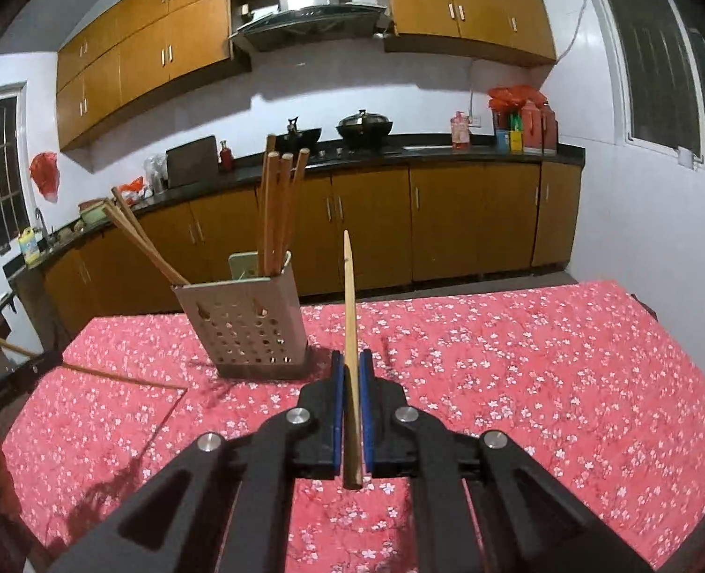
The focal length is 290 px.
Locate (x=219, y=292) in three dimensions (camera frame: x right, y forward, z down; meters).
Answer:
(-0.135, 0.271, 0.006)

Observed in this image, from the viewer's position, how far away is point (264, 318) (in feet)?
0.95

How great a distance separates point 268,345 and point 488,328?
29.9 centimetres

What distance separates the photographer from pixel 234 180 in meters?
1.31

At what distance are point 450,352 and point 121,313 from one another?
2030 mm

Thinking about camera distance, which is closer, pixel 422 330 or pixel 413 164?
pixel 422 330

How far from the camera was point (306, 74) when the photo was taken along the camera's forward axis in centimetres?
148.1

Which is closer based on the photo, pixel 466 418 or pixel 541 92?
pixel 466 418

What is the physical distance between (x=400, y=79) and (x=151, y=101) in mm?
1707

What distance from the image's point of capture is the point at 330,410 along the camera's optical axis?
0.08 metres

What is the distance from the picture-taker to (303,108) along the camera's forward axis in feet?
5.23

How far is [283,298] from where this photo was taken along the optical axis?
277mm

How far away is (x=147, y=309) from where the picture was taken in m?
1.61

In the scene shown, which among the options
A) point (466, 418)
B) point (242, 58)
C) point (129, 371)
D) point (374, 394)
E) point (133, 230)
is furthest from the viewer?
point (242, 58)

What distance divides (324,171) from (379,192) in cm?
28.0

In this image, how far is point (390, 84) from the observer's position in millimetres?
1532

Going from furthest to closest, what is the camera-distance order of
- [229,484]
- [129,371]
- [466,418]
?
[129,371]
[466,418]
[229,484]

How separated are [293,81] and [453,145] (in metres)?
1.13

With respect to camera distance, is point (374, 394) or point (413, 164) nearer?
point (374, 394)

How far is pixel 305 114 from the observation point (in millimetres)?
1614

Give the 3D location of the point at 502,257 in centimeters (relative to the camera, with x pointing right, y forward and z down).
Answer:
(89.4, 154.4, -17.6)

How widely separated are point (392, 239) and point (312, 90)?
3.686 ft

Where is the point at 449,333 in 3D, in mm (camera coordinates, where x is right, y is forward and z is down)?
(136, 383, 65)
